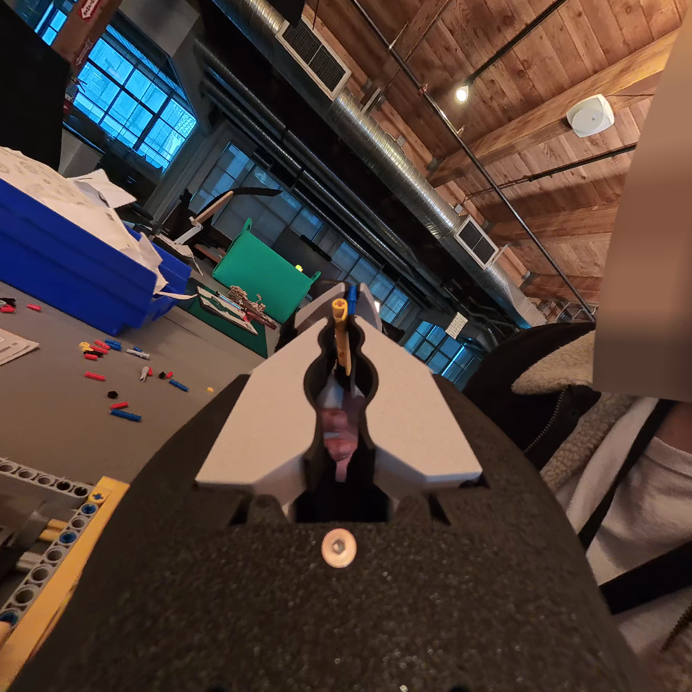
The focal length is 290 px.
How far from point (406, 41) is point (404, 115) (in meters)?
1.36

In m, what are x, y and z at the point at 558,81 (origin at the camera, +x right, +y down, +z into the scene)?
(1.716, -2.134, 2.341)

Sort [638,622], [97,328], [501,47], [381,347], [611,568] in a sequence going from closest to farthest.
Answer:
[381,347]
[638,622]
[611,568]
[97,328]
[501,47]

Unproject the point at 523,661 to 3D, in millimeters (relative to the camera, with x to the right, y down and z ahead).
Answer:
(24, 42, 39)

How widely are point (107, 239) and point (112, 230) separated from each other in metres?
0.03

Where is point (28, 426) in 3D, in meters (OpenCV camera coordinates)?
(-0.225, 0.057, 0.206)

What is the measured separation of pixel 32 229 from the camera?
1.028 ft

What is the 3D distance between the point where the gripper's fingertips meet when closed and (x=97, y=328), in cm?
37.8

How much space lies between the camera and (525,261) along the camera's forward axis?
4449 mm

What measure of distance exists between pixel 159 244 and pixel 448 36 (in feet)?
10.79

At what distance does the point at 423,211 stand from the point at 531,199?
4.204 ft

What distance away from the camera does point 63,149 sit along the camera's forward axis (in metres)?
3.73

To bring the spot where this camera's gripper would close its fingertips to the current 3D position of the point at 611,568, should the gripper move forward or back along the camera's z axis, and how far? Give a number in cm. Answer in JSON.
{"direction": "forward", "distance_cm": 6.1}

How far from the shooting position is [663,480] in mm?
216

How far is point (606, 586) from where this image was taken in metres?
0.20

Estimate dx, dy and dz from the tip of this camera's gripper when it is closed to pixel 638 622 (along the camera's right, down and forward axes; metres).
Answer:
(0.189, 0.193, 0.035)

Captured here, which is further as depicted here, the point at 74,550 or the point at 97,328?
the point at 97,328

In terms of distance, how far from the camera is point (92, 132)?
4561 millimetres

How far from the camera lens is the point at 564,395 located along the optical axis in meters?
0.28

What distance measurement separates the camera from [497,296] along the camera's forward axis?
171.01 inches

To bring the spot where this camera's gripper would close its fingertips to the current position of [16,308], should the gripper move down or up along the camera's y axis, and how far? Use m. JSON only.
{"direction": "up", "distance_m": 0.025}

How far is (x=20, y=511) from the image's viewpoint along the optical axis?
0.15m

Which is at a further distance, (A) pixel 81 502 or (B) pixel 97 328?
(B) pixel 97 328

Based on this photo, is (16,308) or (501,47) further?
(501,47)

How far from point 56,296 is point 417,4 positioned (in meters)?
3.75

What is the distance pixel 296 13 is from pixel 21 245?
64.0 cm

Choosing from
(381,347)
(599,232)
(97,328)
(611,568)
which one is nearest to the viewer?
(381,347)
